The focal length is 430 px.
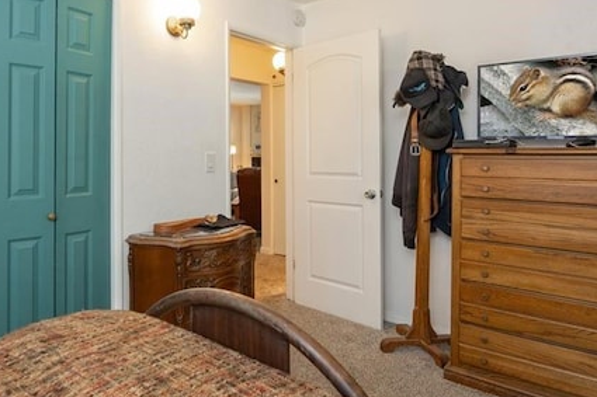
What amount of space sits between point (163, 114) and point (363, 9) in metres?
1.85

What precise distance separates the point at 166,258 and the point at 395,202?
1636 millimetres

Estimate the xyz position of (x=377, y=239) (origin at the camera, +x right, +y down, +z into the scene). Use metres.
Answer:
(0.54, 0.28, 3.19)

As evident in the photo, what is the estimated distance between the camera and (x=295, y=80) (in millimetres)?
3566

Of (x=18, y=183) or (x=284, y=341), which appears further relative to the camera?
(x=18, y=183)

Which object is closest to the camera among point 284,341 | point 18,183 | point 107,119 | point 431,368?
point 284,341

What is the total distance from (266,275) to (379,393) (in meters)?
2.27

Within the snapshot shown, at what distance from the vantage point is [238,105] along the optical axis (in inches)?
366

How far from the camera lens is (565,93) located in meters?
2.60

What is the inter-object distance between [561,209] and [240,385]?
6.38 ft

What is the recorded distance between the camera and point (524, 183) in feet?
7.66

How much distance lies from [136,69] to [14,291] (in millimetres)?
1335

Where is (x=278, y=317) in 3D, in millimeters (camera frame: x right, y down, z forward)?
(-57, 306, 1144)

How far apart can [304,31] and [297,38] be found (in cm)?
12

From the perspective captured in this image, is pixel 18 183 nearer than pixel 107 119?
Yes

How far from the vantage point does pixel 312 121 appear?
3.48 meters

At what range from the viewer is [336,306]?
347cm

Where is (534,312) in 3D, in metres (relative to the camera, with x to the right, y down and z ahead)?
(1.16, 0.55, 2.35)

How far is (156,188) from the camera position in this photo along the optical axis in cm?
254

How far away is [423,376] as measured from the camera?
2.63m

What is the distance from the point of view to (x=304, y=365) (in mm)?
2650

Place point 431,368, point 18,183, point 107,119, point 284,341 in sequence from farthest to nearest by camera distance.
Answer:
point 431,368 → point 107,119 → point 18,183 → point 284,341

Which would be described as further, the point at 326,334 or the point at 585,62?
the point at 326,334
